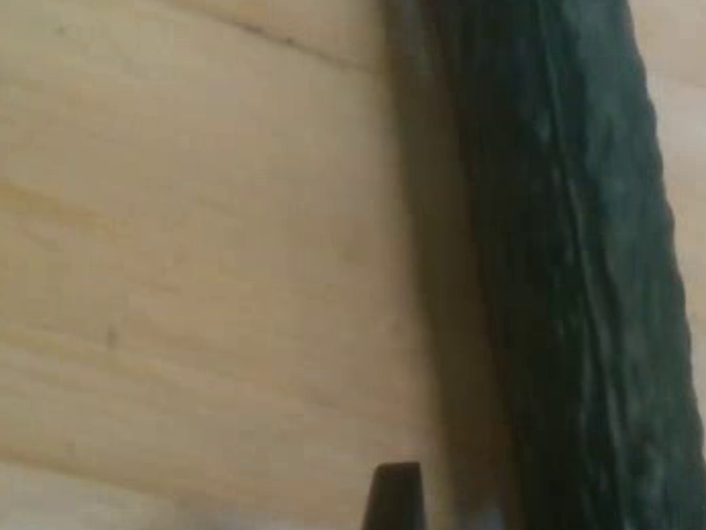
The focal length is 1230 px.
Query: Camera-to-point at (x=184, y=259) range? Answer in centimetres.
Result: 23.5 cm
Query: Depth reading at the point at (x=470, y=465)? Answer in centimetres.
Result: 23.6 cm
Query: Camera-wise, the point at (x=413, y=147) or the point at (x=572, y=406), which is closer?
Result: the point at (x=572, y=406)
Query: How far back from the lens is the point at (x=400, y=5)? Answer in centimetres.
Result: 26.5 cm
Query: How far off is the point at (x=435, y=349) from whoever took this picture? Answer in centimetres.
Result: 24.2 cm
Query: Depth to the point at (x=700, y=396), please. Answer in centimetres.
Result: 25.4 cm
